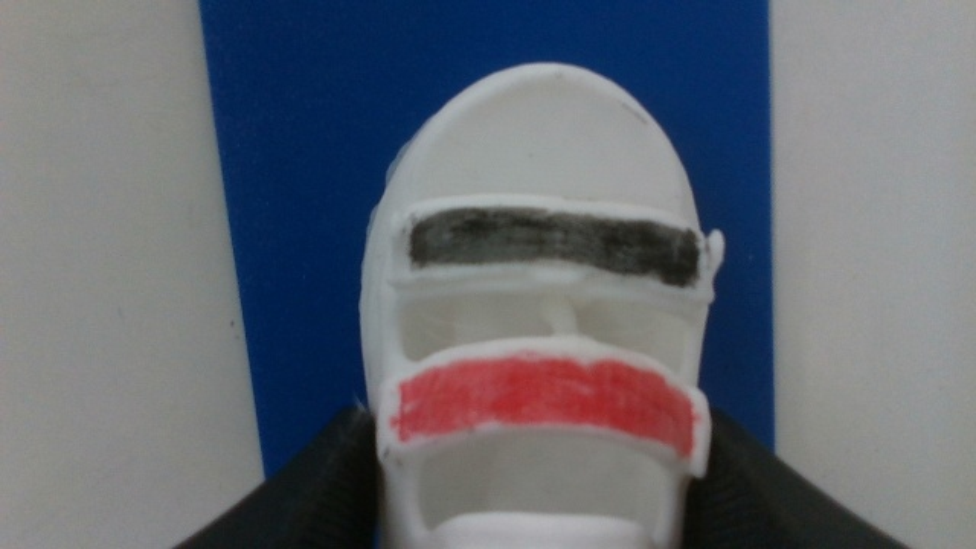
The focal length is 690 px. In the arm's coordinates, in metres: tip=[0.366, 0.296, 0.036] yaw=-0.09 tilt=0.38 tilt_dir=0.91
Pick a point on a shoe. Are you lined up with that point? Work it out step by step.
Shoe: pixel (542, 322)
Where the gripper would land: (520, 464)
Error right in the picture ~ -0.004 m
Error up in the picture ~ 0.028 m
Picture right, in the arm's axes = (cos(yaw), sin(yaw)) = (cos(-0.09), sin(-0.09)) = (0.996, -0.090)
Picture up, in the arm's axes = (-sin(yaw), cos(yaw)) = (0.090, 0.996)
Move = error right * picture right + error up * picture up = -0.004 * (0.996, -0.090) + 0.028 * (0.090, 0.996) = (-0.001, 0.028) m
New position = tip + move = (0.366, 0.296) + (-0.001, 0.028) = (0.365, 0.324) m
Length of the move = sqrt((-0.001)**2 + 0.028**2) = 0.028 m
Lined up (within 0.02 m)? 0.028 >= 0.02, so no
